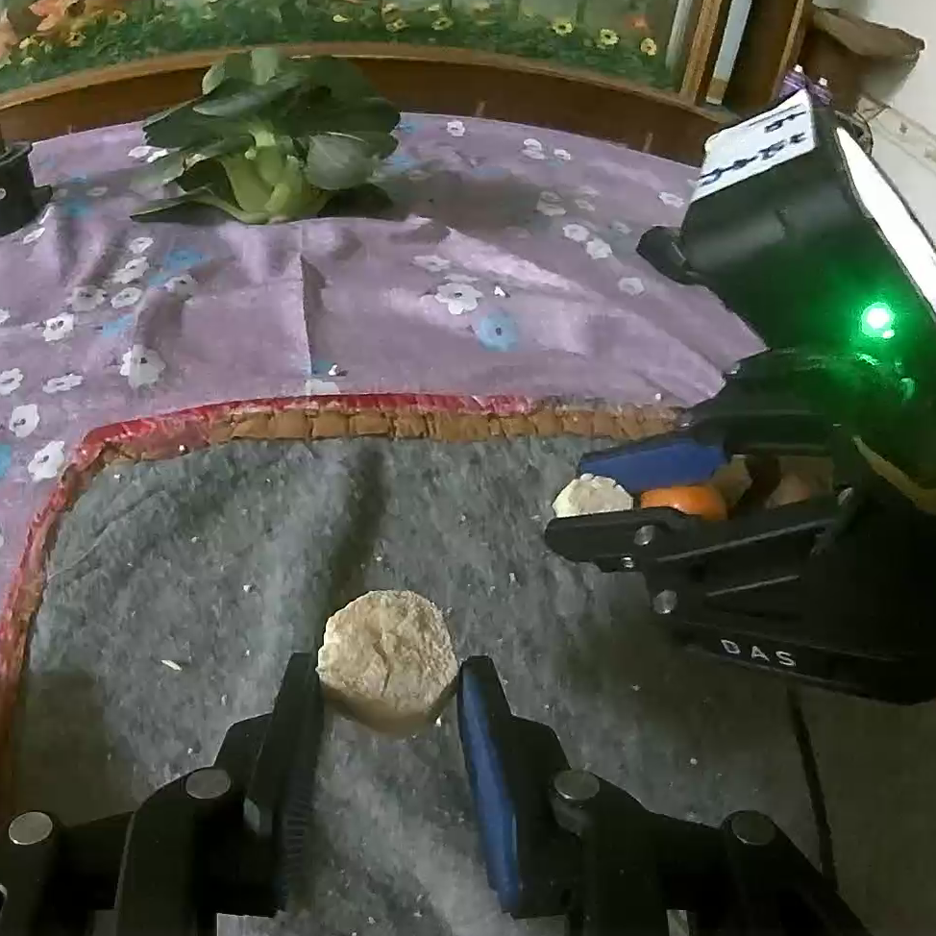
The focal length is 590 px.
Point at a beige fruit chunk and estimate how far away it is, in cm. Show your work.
Position in the image: (386, 674)
Edges: (370, 726), (408, 590)
Size in the image = √((408 − 370)² + (726 − 590)²) = 141 px
True size ≈ 2.9 cm
Distance from the camera = focal length × true size / size in the image = 590 × 2.9 / 141 = 12.1 cm
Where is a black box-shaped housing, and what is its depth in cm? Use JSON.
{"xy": [795, 225], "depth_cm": 6.2}
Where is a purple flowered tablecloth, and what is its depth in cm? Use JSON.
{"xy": [204, 311], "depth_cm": 27.8}
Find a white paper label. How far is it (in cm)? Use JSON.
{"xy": [766, 153], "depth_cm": 7.0}
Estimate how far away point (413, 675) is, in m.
0.113
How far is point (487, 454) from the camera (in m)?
0.222
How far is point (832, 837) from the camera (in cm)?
14.4
